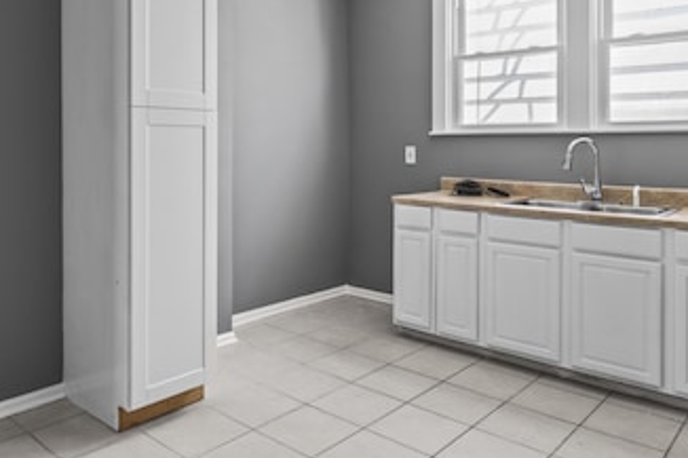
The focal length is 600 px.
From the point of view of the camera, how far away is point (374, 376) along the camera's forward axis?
3319mm

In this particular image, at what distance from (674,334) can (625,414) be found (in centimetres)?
42

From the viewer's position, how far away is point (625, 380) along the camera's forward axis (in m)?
3.10

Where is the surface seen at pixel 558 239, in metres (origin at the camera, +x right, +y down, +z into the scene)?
(1.08, 0.03, 3.20)

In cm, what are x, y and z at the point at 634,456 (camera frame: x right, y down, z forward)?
(112, 86, 259)

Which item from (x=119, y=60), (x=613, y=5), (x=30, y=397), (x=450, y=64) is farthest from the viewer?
(x=450, y=64)

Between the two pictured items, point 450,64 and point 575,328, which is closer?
point 575,328

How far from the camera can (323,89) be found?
14.9ft

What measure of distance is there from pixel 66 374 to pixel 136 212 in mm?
980

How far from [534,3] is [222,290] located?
2702mm

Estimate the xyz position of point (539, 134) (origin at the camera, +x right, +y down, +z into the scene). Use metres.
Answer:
(1.23, -0.62, 3.86)

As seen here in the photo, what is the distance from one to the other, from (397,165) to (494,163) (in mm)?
783

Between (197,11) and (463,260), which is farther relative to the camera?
(463,260)

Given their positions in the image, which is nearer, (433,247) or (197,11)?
(197,11)

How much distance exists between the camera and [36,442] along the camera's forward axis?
2530 mm

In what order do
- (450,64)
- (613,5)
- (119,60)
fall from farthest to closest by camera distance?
1. (450,64)
2. (613,5)
3. (119,60)

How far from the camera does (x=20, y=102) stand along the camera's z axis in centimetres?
258

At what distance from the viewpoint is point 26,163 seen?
2.65m

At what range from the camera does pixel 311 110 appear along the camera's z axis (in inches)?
176

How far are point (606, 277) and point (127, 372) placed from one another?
225cm

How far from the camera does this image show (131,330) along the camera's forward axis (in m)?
2.55

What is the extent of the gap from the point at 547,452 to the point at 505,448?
0.16 metres

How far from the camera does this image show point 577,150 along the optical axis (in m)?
3.73
